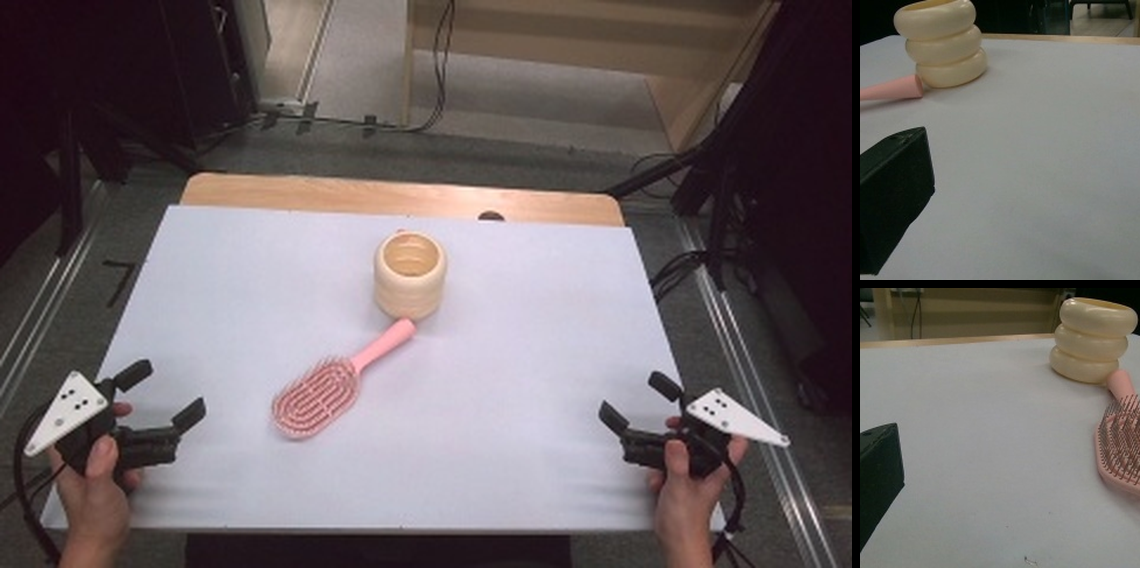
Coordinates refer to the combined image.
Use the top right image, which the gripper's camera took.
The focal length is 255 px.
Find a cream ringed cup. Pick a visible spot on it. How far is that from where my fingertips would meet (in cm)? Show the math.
Where the fingertips would meet: pixel (1059, 154), depth ≈ 11.2 cm
Cream ringed cup: pixel (944, 40), depth ≈ 31.3 cm
Forward = object depth − fingertip depth = 31.3 − 11.2 = 20.1 cm
Right of the fingertips ≈ -12.6 cm
Down from the fingertips ≈ -13.0 cm
Straight-line distance = √(forward² + right² + down²) = √(20.1² + (-12.6)² + (-13.0)²) = 27.1 cm
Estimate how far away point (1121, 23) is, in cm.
298.6
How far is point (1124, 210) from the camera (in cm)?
15.6
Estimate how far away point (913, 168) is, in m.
0.076
